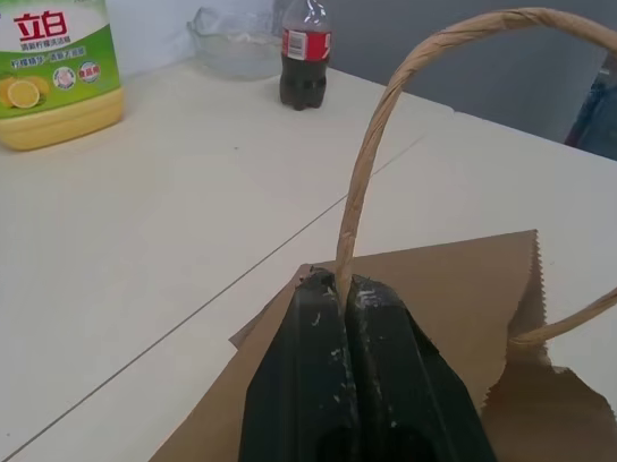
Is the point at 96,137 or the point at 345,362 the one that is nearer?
the point at 345,362

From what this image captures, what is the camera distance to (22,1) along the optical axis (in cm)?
40.6

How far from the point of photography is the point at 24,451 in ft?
0.76

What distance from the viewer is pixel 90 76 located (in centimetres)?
48.2

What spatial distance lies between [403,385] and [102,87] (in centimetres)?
53.3

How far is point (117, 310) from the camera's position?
0.31 m

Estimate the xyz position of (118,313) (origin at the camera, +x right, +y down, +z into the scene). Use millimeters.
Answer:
(-133, 58, 312)

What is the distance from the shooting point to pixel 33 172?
44.9cm

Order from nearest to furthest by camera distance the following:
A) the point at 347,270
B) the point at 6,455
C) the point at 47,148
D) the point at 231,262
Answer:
the point at 347,270 → the point at 6,455 → the point at 231,262 → the point at 47,148

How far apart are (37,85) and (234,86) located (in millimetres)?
273

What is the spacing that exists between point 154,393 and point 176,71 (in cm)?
55.2

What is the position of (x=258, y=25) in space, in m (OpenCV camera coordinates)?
(-0.088, -0.362, 0.801)

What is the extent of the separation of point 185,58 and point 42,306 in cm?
53.4

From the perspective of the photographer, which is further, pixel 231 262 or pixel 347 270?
pixel 231 262

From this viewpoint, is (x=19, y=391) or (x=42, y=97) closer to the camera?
(x=19, y=391)

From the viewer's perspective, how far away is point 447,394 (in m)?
0.06

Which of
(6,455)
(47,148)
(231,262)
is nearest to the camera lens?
(6,455)

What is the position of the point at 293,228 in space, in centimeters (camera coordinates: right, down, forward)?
(-1.3, -0.2, 40.1)

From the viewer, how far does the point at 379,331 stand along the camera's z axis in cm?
7.0

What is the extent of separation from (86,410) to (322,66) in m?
0.47

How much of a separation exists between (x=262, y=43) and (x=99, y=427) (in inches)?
21.65

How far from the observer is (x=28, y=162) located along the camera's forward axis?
46.3cm

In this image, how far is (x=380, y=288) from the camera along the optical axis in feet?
0.27
